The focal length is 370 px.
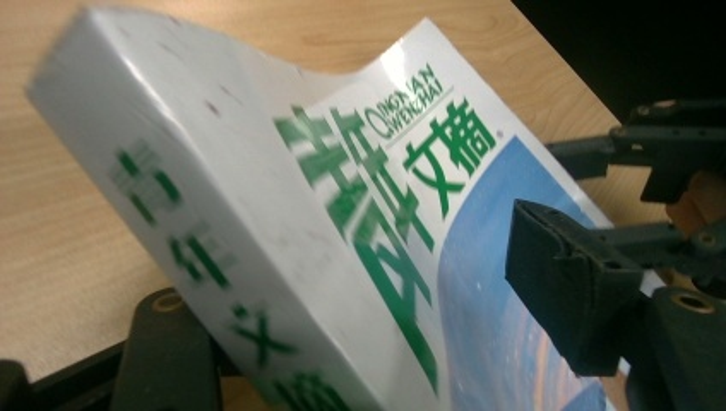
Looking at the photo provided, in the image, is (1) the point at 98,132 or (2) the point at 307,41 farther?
(2) the point at 307,41

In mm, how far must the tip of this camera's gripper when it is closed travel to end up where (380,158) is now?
36

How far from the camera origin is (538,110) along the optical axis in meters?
0.276

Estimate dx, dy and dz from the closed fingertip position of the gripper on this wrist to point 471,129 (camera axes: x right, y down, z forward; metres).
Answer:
(0.042, -0.044, 0.066)

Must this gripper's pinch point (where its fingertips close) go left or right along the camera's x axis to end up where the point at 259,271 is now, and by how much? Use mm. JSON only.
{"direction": "left", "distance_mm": 28}

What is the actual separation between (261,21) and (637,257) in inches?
7.73

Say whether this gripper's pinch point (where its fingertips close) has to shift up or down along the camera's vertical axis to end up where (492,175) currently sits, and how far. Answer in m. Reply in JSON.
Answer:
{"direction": "up", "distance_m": 0.021}

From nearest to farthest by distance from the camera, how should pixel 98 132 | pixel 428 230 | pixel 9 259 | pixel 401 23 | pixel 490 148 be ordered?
pixel 98 132 < pixel 9 259 < pixel 428 230 < pixel 490 148 < pixel 401 23

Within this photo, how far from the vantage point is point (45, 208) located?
0.339 ft

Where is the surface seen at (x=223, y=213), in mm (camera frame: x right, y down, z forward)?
(-23, 1, 62)

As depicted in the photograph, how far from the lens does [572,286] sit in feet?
0.236

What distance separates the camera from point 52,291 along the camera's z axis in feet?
0.313

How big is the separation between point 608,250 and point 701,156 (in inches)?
6.31

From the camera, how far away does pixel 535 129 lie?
25.9 cm

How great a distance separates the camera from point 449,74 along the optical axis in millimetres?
188

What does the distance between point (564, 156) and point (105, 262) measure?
0.201 meters

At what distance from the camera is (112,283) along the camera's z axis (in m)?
0.102

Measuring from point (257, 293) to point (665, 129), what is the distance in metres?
0.211

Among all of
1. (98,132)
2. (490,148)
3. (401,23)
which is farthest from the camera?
(401,23)

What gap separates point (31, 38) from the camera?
12.5 cm

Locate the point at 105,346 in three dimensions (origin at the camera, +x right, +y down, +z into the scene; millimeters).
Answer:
(-67, 36, 95)

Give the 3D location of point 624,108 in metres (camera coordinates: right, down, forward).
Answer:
(0.265, -0.099, 0.376)

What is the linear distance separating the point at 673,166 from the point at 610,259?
164 millimetres

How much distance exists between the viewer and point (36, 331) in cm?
9.0

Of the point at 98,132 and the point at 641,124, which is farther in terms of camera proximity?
the point at 641,124

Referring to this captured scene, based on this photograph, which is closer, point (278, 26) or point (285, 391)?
point (285, 391)
